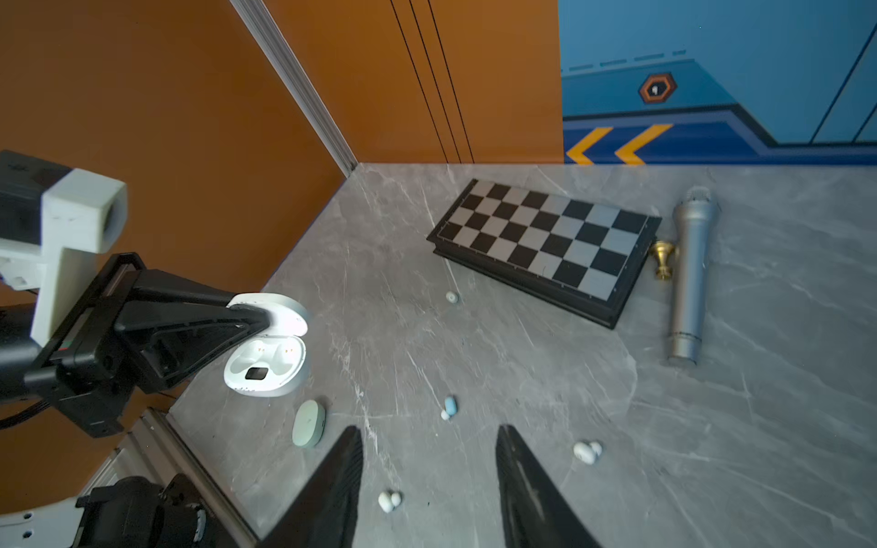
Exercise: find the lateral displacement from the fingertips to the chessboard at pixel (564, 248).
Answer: Best guess: 0.20 m to the right.
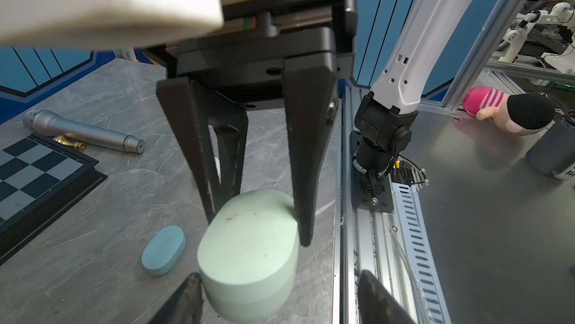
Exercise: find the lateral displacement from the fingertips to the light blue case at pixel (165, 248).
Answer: Best guess: 0.15 m to the left.
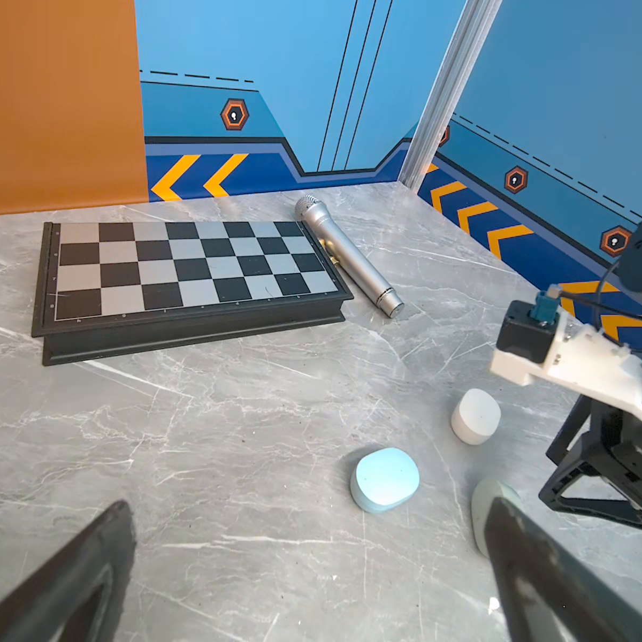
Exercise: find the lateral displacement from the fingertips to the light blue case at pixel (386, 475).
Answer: Best guess: 0.07 m to the right.
